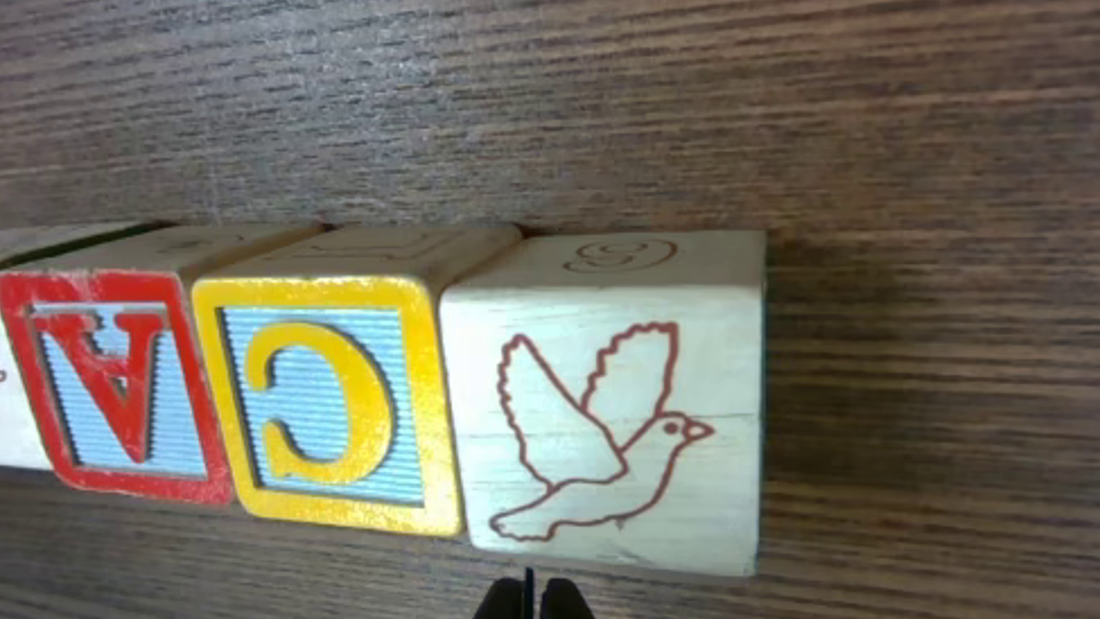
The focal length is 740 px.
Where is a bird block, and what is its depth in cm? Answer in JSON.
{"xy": [604, 324], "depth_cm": 6.5}
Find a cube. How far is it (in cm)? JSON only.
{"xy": [93, 301], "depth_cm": 8.3}
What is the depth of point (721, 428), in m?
0.065
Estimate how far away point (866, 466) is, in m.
0.092
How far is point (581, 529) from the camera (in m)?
0.073
